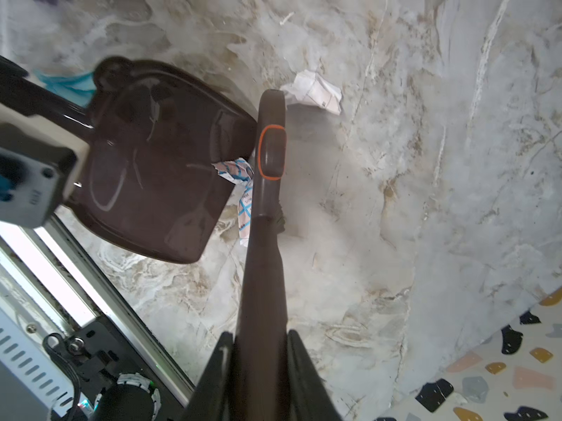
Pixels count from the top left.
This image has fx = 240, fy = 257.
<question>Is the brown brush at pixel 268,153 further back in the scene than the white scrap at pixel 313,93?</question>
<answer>no</answer>
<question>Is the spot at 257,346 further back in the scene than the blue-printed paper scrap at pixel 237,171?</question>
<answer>no</answer>
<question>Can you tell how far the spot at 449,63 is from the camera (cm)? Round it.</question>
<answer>Approximately 29 cm.</answer>
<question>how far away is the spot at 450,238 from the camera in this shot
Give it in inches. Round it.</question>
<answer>It's roughly 13 in from the lens.</answer>
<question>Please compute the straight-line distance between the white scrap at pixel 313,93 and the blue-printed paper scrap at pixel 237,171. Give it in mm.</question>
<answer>My estimate is 105 mm.</answer>
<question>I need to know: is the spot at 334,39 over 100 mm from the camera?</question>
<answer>yes</answer>
